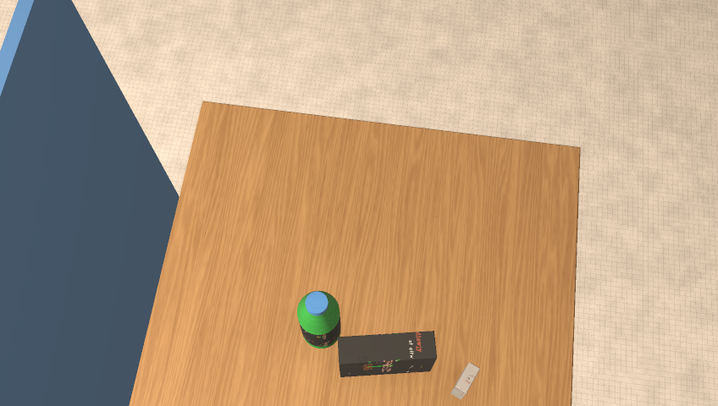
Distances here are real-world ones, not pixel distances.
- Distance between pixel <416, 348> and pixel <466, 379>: 9.0 cm
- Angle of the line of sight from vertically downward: 22°
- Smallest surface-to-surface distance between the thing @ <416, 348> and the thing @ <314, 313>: 1.4 cm
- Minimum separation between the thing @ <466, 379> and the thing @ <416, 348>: 4.1 cm
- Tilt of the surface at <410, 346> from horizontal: 0°
